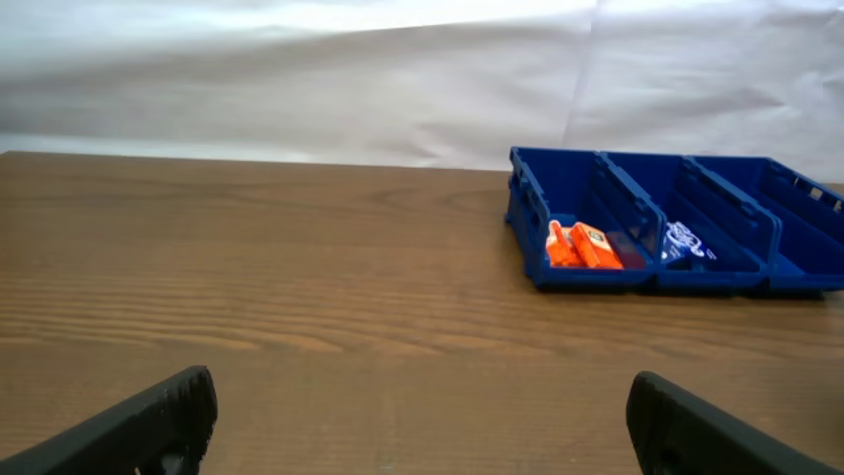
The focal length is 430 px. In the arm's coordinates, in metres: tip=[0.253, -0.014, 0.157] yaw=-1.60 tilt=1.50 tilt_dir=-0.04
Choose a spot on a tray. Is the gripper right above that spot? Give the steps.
Tray: pixel (529, 226)
Going straight down, the gripper lands: below the image
Offset right in the image: about 0.096 m
Offset up in the image: about 0.284 m
Image right, in the arm's axes = (cos(yaw), sin(yaw)) = (cos(-1.60), sin(-1.60)) = (-0.029, -1.000)
Image up, in the arm's axes = (-sin(yaw), cos(yaw)) = (1.000, -0.029)
Move = offset right * image right + offset up * image up = 0.096 * (-0.029, -1.000) + 0.284 * (1.000, -0.029) = (0.281, -0.104) m
Goal = tip + move = (0.253, -0.014) + (0.281, -0.104) = (0.534, -0.118) m
Distance to move = sqrt(0.281^2 + (-0.104)^2) = 0.300 m
Lined up (within 0.02 m)? 0.300 >= 0.02, so no
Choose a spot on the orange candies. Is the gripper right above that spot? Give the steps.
Orange candies: pixel (587, 246)
Going straight down, the gripper lands: below the image
Offset right in the image: about 0.148 m
Offset up in the image: about 0.272 m
Image right, in the arm's axes = (cos(yaw), sin(yaw)) = (cos(-1.60), sin(-1.60)) = (-0.029, -1.000)
Image up, in the arm's axes = (-sin(yaw), cos(yaw)) = (1.000, -0.029)
Move = offset right * image right + offset up * image up = 0.148 * (-0.029, -1.000) + 0.272 * (1.000, -0.029) = (0.268, -0.156) m
Goal = tip + move = (0.253, -0.014) + (0.268, -0.156) = (0.521, -0.170) m
Distance to move = sqrt(0.268^2 + (-0.156)^2) = 0.310 m
Lined up (within 0.02 m)? 0.310 >= 0.02, so no
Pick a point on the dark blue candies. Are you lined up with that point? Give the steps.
Dark blue candies: pixel (682, 243)
Going straight down, the gripper lands: below the image
Offset right in the image: about 0.240 m
Offset up in the image: about 0.286 m
Image right, in the arm's axes = (cos(yaw), sin(yaw)) = (cos(-1.60), sin(-1.60)) = (-0.029, -1.000)
Image up, in the arm's axes = (-sin(yaw), cos(yaw)) = (1.000, -0.029)
Move = offset right * image right + offset up * image up = 0.240 * (-0.029, -1.000) + 0.286 * (1.000, -0.029) = (0.279, -0.248) m
Goal = tip + move = (0.253, -0.014) + (0.279, -0.248) = (0.532, -0.262) m
Distance to move = sqrt(0.279^2 + (-0.248)^2) = 0.373 m
Lined up (within 0.02 m)? 0.373 >= 0.02, so no
